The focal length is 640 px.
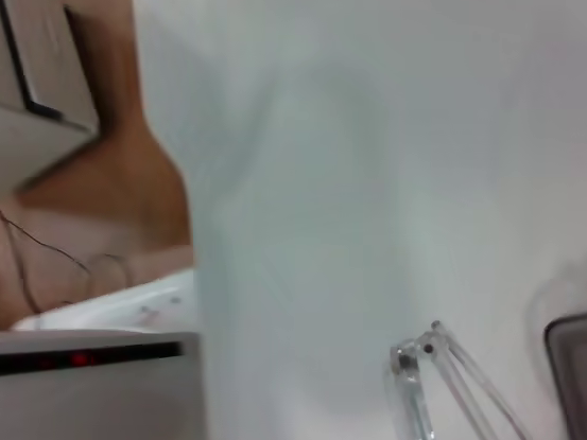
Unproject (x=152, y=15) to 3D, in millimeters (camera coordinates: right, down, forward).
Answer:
(-87, -126, 403)

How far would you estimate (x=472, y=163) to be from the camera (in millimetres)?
305

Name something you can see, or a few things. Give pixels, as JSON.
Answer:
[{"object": "clear glasses", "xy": [416, 403]}]

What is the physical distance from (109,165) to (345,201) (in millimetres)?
1032

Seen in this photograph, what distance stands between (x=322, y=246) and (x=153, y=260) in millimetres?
906

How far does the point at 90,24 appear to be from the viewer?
1.336m

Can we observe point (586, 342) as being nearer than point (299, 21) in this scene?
Yes

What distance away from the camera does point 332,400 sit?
1.039 ft

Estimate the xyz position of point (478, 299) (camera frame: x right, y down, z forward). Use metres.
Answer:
(0.085, 0.036, 0.294)

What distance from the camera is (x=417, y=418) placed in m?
0.297

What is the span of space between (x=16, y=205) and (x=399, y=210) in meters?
1.240

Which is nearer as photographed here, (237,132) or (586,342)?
(586,342)

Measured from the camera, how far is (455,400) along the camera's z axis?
291 mm

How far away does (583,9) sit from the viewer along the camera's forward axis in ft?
0.964

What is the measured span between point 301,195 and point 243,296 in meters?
0.063

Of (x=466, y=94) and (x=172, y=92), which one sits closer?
(x=466, y=94)

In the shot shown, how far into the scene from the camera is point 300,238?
0.339 m

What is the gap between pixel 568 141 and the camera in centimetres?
28.8
